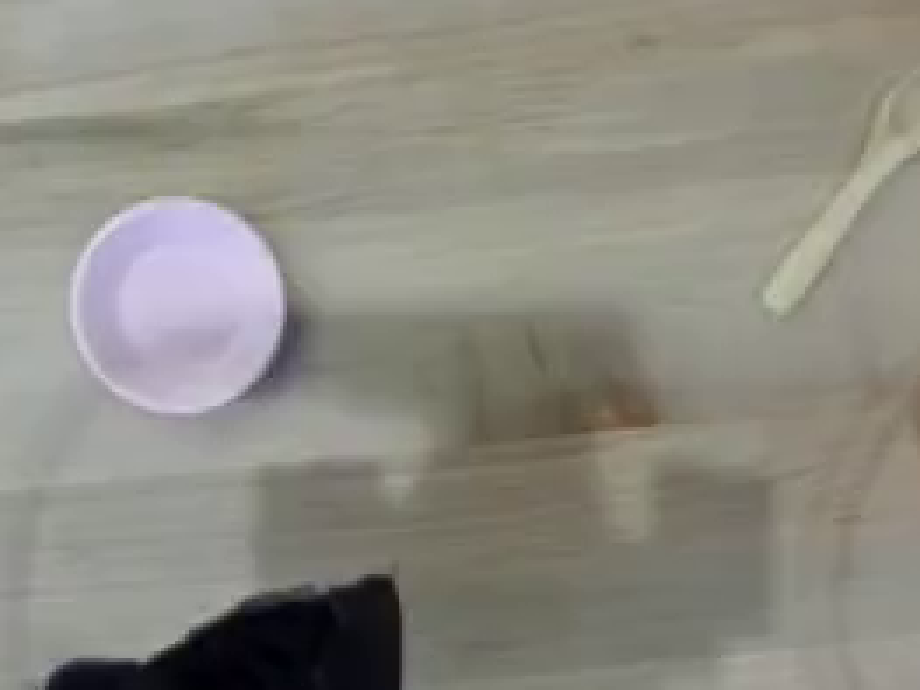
**Question:** Edge to edge, how wide is the pink plate?
**Answer:** around 80mm

**Question:** Estimate how far from the lens the wooden spoon is.
**Answer:** around 487mm

**Question:** The pink plate is how far from the camera?
**Answer:** around 475mm

